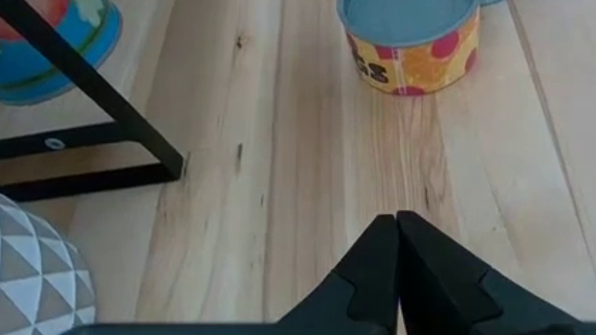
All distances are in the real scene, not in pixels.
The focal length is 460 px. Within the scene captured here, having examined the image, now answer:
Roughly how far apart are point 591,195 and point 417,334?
120 millimetres

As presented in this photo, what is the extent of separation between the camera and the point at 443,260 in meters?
0.076

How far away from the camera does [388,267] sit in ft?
0.245

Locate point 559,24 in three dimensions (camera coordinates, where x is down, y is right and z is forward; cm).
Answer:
(-6.9, 12.7, 20.6)

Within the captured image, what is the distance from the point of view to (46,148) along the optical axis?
0.675ft

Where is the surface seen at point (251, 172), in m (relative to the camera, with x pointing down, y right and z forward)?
(0.002, -0.020, 0.216)

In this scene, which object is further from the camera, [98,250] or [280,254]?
[98,250]

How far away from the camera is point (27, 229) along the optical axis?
18.2 cm

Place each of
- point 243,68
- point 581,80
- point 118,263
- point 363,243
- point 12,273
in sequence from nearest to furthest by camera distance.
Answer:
point 363,243 < point 12,273 < point 581,80 < point 118,263 < point 243,68

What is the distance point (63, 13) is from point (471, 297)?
0.623 ft

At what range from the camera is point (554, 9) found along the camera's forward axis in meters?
0.212

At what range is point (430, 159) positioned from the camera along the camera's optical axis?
0.191 meters

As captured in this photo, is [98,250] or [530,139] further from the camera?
[98,250]

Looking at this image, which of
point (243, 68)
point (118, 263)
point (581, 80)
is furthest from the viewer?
point (243, 68)

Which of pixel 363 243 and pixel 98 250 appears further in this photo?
pixel 98 250

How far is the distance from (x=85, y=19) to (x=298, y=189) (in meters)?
0.115

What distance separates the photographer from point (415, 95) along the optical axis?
0.210 metres

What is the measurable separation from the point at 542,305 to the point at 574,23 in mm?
196

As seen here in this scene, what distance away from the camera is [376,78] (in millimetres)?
210

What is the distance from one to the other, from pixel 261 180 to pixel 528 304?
15.8cm

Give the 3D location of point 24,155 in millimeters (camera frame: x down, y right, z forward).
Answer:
(-5, -115, 209)

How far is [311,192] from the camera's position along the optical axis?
20.1 cm
